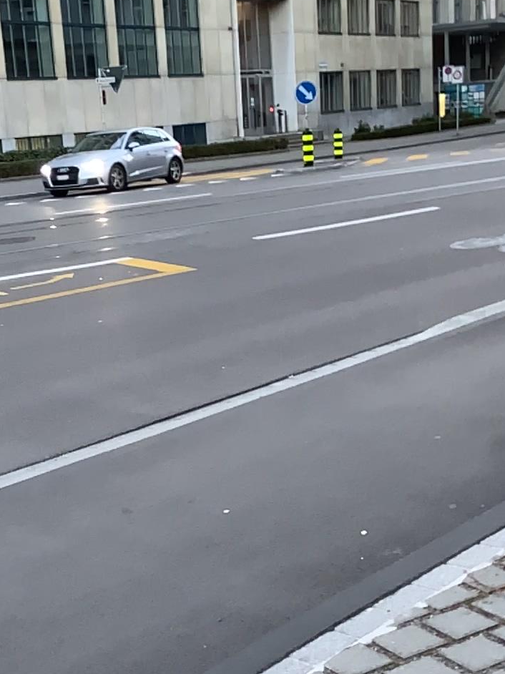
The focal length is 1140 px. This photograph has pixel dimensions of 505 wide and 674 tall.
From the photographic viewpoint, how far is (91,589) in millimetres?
4032

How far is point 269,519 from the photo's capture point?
14.9 ft

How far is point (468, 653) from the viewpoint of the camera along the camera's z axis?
3.31m

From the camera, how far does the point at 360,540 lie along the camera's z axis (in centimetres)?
427
